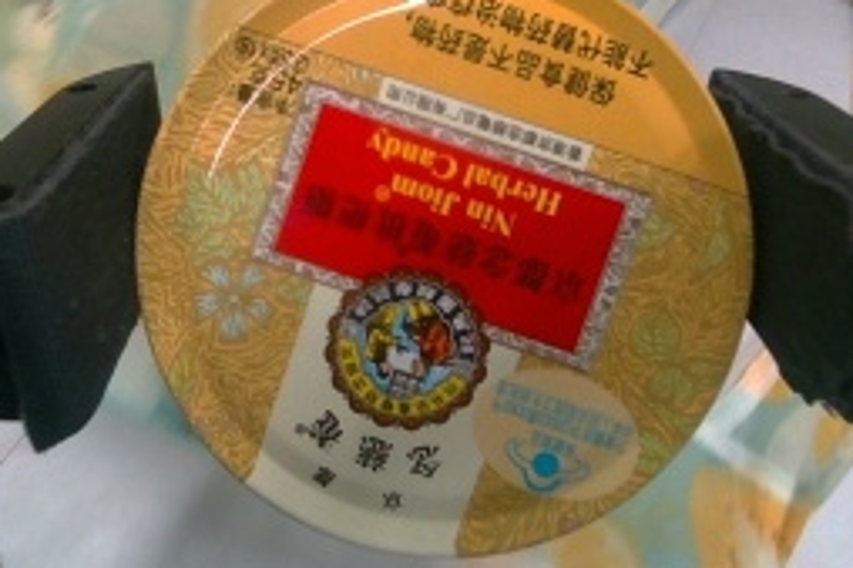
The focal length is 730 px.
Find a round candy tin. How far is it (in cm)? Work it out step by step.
Location: (444, 216)
Edges: (139, 250), (750, 250)
Apparent span = 750 - 139 = 611 px
True span: about 6.3 cm
Distance from the camera = focal length * true span / apparent span = 730 * 6.3 / 611 = 7.5 cm
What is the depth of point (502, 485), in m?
0.075
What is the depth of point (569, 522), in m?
0.075
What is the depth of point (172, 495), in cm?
16.7
